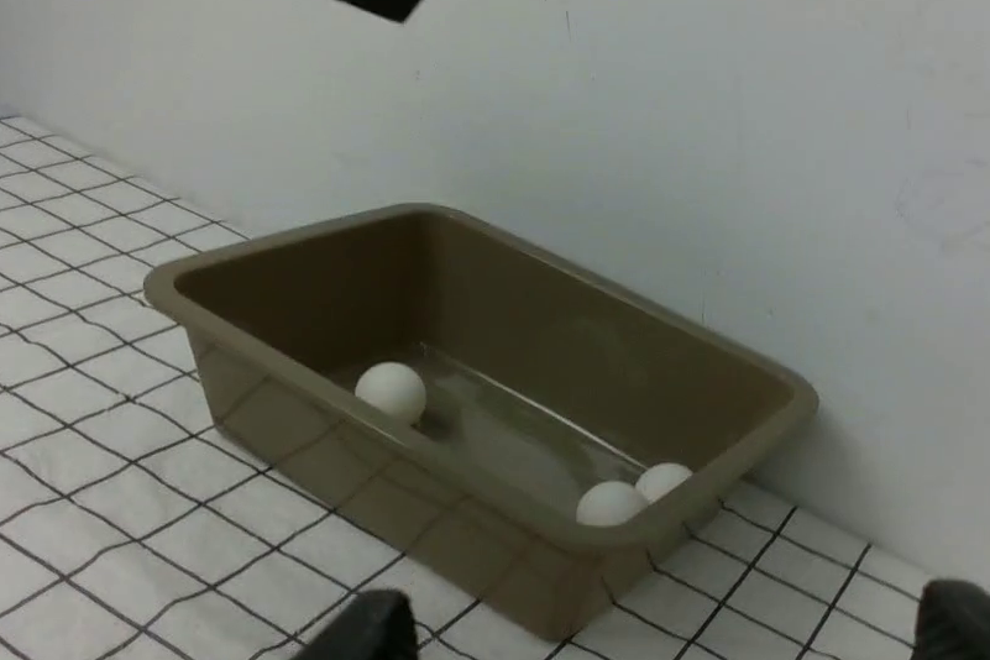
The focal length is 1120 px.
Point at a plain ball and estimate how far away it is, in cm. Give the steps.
Position in the image: (391, 386)
Edges: (364, 373), (426, 404)
Apparent size = sqrt((426 - 364)^2 + (404 - 373)^2) = 69 px
True size: about 3.8 cm
Distance = focal length * true size / apparent size = 1120 * 3.8 / 69 = 61.7 cm
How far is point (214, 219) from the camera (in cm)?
83.8
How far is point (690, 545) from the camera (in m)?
0.616
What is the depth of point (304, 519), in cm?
56.7
